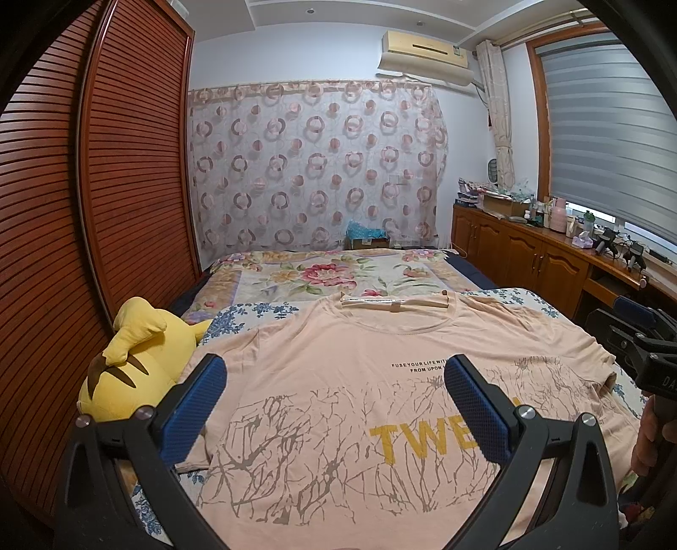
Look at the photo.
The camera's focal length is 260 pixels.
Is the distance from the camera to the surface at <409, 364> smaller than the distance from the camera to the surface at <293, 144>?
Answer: yes
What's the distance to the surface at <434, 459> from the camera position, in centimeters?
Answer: roughly 18.6 centimetres
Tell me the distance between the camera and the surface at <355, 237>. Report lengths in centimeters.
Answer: roughly 209.4 centimetres
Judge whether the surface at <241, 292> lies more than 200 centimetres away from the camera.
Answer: no
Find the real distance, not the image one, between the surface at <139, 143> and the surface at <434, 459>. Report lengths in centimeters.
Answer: roughly 114.4 centimetres
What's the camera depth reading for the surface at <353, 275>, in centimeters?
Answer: roughly 128.8 centimetres
